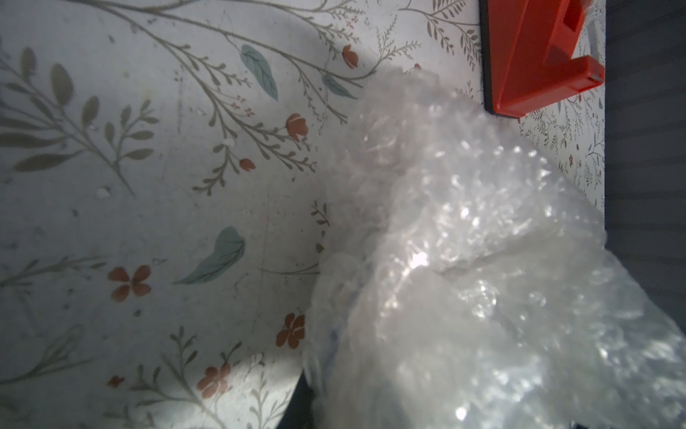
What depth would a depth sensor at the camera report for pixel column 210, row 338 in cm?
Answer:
9.9cm.
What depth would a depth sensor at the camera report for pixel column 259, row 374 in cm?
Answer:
11.0cm.
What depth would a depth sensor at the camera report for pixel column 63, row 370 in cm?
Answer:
7.6cm.
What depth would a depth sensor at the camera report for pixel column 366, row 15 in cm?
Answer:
14.2cm.
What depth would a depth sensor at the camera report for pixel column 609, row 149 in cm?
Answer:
48.7cm.
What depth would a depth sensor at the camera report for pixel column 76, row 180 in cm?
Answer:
7.7cm.
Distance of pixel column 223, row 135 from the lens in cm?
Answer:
10.1cm.
